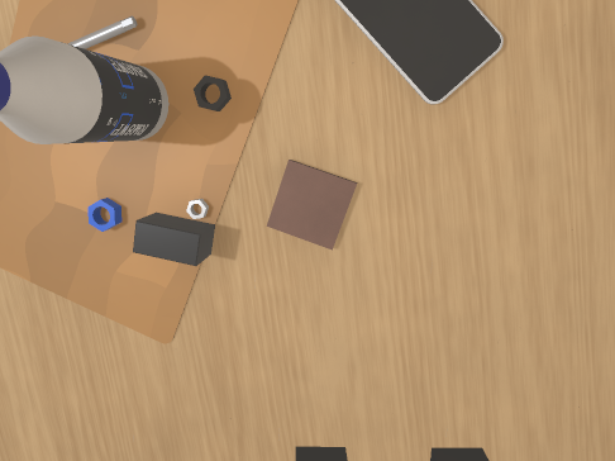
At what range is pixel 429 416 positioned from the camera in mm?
442

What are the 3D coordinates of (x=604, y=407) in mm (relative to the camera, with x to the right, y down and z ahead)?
(246, 147, 424)

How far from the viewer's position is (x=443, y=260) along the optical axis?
413 millimetres

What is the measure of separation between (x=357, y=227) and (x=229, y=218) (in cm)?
11.2

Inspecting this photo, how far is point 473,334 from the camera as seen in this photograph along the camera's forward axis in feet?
1.39

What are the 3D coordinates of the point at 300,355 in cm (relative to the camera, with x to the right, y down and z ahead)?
(-0.7, 11.4, 44.4)

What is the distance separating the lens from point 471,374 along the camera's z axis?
43.0 cm

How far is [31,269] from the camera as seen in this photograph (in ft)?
1.49

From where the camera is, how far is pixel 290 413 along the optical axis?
457 millimetres

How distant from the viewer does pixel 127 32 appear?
15.74 inches

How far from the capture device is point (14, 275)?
0.46m
